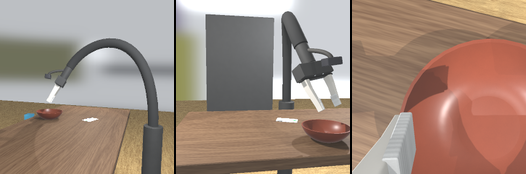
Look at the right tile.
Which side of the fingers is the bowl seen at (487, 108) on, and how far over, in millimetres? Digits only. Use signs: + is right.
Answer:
23
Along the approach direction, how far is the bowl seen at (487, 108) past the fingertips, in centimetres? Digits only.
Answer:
8.6
